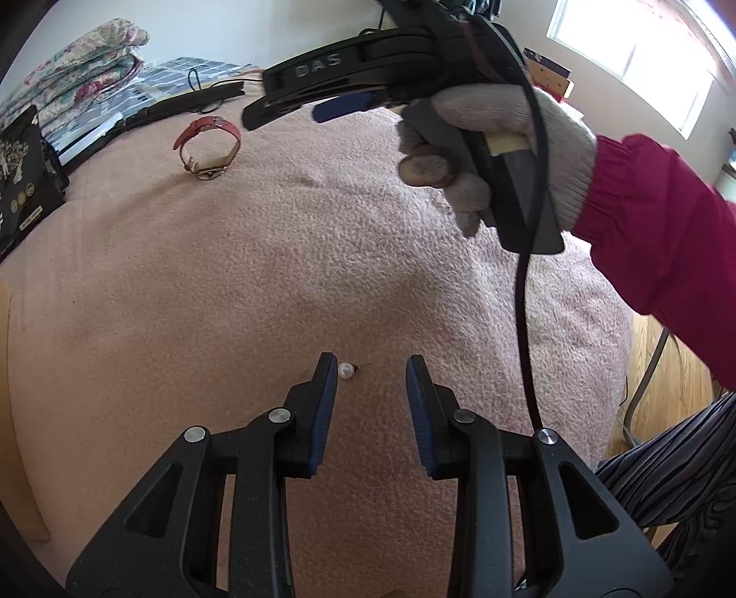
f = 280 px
Operator: How far is the small pearl earring at column 346, row 370 from where the picture was taken? Roughly is fine. Don't use digits.
Robot: Fourteen centimetres.
Operator: Would you say the pink blanket at column 229, row 285 lies more than 20 centimetres from where the camera is?
Robot: No.
Operator: What's the camera depth reading for the spot at pixel column 409, row 313? Roughly is fine. Don't use digits.
Robot: Seventeen centimetres.
Operator: What is the direct line distance between the red-strapped watch at column 206, row 148 and the spot at pixel column 291, row 126? Roughly is fine. Don't use digits.
Robot: Ten centimetres.
Operator: Assess if the spot at pixel column 574, row 135 is at a larger distance from the camera than the red-strapped watch at column 206, row 148.
Robot: No.
Operator: The small pearl earring at column 346, row 370 and the pink blanket at column 229, row 285: distance? Roughly is fine. Don't use digits.
Robot: Nine centimetres.
